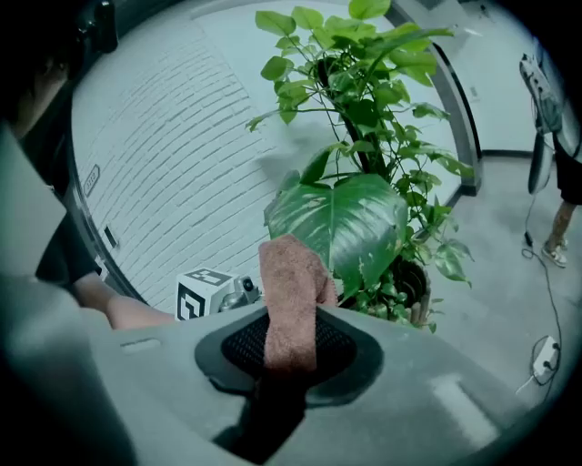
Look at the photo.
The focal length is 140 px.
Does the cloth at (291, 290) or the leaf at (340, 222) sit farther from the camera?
the leaf

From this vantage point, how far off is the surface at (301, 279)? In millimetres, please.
84 millimeters

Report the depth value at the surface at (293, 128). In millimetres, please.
612 millimeters

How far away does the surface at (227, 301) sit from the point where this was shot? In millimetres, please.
143 millimeters

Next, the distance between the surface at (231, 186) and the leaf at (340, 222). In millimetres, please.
612 millimeters

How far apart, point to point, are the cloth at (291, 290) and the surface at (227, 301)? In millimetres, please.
107 millimeters

